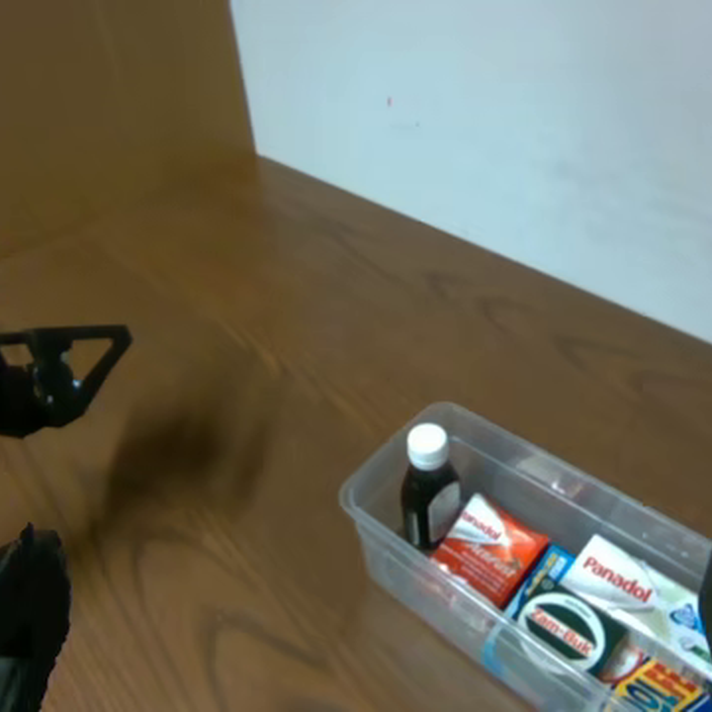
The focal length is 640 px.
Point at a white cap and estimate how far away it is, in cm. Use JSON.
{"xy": [426, 438], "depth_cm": 48.5}
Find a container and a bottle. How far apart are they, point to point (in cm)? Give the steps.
Container: pixel (540, 491), depth ≈ 50.7 cm
Bottle: pixel (432, 483), depth ≈ 49.6 cm
Offset in the image plane ≈ 8.7 cm
Depth offset = 50.7 - 49.6 = 1.1 cm
Total distance = √(offset in the image plane² + depth offset²) = √(8.7² + 1.1²) = 8.8 cm
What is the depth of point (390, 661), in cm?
47.2
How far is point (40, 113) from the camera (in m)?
0.957
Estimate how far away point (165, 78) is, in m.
1.053
